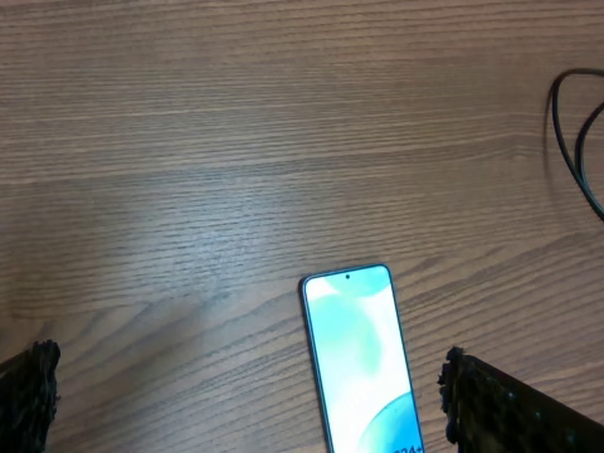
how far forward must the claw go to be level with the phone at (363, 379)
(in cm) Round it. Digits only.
15
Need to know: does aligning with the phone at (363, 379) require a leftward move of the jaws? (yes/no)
No
